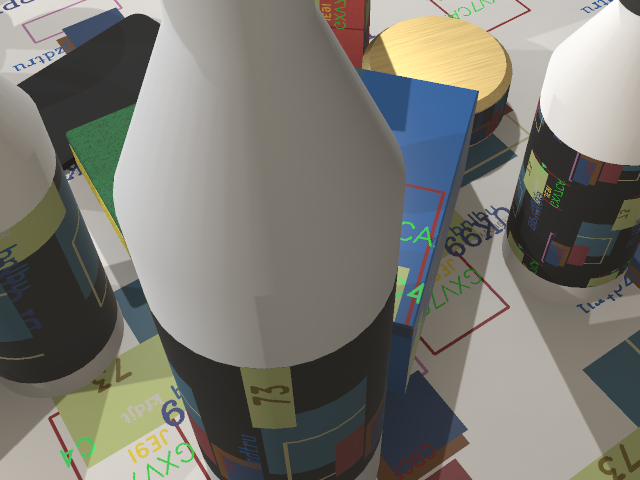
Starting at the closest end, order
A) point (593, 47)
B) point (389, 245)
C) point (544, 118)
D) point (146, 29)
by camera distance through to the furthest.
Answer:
point (389, 245), point (593, 47), point (544, 118), point (146, 29)

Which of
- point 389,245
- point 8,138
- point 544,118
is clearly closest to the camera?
point 389,245

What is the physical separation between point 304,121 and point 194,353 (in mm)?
81

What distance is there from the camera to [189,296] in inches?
7.76

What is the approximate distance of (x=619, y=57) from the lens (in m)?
0.300

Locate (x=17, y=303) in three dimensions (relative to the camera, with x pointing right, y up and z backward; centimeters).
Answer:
(-11.8, -2.5, -31.9)

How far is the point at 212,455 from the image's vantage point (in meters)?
0.294

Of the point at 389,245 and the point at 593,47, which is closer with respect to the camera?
the point at 389,245

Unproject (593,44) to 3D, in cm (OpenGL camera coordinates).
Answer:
(10.3, 7.4, -30.8)

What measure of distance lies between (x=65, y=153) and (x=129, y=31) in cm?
10.7

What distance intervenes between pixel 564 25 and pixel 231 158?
417mm

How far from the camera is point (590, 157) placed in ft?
1.065

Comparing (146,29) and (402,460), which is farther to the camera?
(146,29)

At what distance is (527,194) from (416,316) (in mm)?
86

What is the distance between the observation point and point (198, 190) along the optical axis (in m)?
0.179

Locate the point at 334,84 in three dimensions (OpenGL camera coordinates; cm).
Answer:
(0.3, 3.4, -17.7)

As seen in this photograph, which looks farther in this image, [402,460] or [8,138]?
[402,460]

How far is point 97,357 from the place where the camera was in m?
0.377

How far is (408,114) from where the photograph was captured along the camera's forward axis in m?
0.399

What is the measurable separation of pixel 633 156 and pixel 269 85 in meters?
0.201

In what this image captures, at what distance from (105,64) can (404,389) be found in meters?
0.280

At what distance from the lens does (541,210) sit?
1.199 feet

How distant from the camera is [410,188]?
37.1cm
